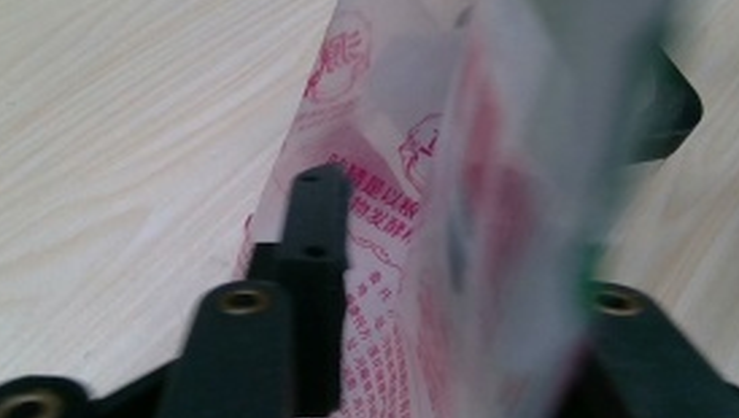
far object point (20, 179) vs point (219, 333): point (20, 179)
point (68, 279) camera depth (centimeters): 23.1
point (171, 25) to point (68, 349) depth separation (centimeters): 11.0
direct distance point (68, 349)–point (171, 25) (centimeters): 19.0
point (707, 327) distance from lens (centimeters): 24.6
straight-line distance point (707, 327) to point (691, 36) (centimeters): 20.3
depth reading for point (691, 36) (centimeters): 36.3
